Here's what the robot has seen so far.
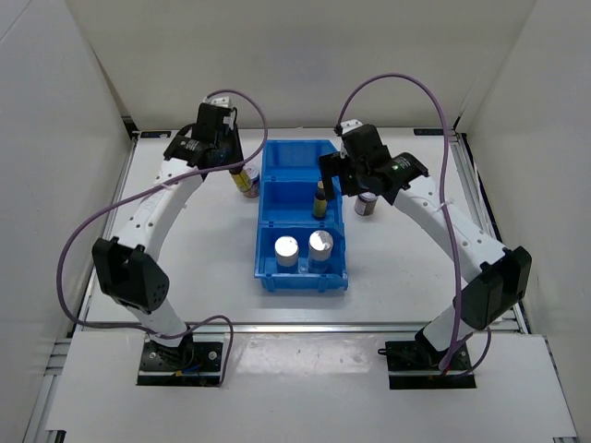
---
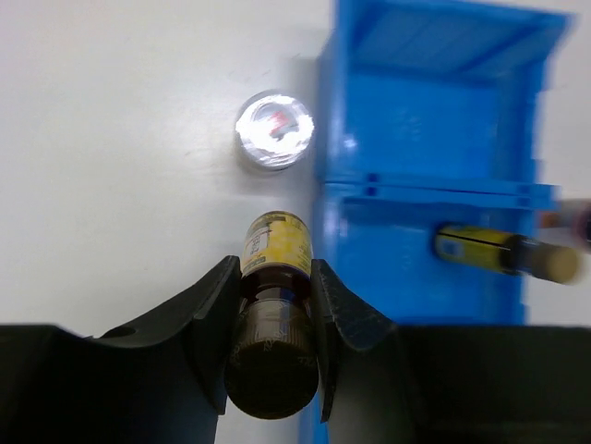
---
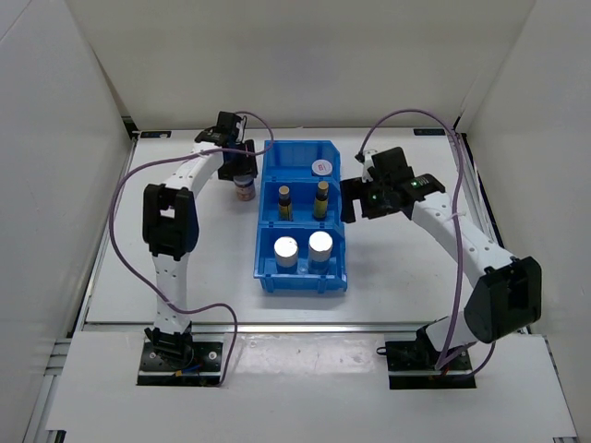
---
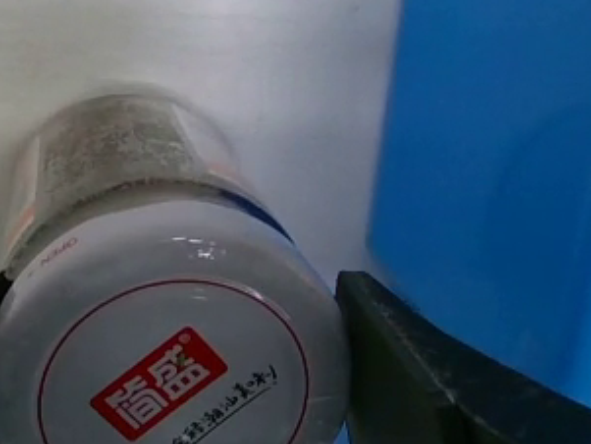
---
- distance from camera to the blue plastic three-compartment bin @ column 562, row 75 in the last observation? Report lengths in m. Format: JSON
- {"estimate_m": 0.130}
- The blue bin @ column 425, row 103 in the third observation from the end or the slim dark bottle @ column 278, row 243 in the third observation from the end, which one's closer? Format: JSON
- {"estimate": "slim dark bottle"}
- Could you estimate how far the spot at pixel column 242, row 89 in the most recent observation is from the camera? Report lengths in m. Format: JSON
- {"estimate_m": 0.205}
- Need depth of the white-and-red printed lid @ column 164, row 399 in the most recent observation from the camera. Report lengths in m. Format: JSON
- {"estimate_m": 0.119}
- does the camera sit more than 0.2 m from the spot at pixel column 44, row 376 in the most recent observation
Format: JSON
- {"estimate": false}
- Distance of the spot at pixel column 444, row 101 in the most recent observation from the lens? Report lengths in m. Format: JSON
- {"estimate_m": 0.178}
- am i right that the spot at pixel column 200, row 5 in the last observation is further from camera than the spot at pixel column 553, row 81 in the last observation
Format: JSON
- {"estimate": true}
